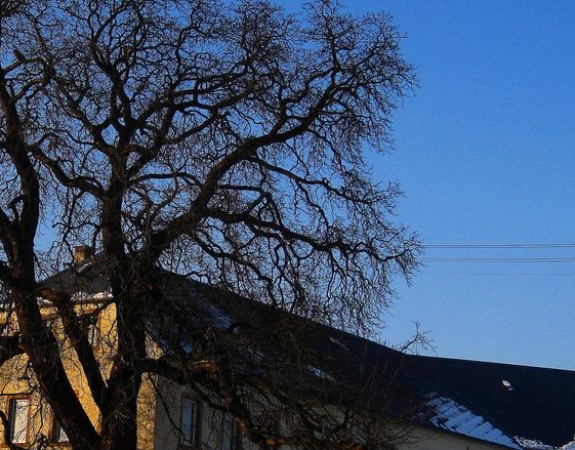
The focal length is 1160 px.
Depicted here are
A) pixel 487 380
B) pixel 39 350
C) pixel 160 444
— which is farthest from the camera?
pixel 487 380

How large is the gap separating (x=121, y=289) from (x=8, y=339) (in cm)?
305

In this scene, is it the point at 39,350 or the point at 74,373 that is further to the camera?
the point at 74,373

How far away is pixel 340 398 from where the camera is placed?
28.2 m

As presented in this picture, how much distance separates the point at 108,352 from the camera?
29472 millimetres

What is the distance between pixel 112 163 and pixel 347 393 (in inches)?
316

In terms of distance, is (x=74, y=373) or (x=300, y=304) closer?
(x=300, y=304)

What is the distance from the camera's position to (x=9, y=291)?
27.2 m

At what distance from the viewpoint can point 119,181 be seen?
89.3ft

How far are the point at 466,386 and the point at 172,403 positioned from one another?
38.6 m

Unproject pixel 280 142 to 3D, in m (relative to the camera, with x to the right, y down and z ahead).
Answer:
(-0.19, -2.10, 29.81)

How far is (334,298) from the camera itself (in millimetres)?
28428

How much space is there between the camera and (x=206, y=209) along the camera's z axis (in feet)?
88.1

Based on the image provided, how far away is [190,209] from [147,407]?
1051cm

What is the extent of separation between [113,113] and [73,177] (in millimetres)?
2344

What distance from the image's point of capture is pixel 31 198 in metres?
27.9

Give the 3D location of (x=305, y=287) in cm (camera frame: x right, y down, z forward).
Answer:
(45, 153, 2836)

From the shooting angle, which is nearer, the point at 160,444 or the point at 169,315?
the point at 169,315

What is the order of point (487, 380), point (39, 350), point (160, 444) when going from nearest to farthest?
point (39, 350), point (160, 444), point (487, 380)

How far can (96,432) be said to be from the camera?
2987cm

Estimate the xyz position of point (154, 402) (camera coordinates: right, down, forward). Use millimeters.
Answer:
(-3814, 5081, 32904)

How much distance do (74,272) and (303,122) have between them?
733 cm

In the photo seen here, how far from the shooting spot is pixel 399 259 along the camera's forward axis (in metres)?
29.0
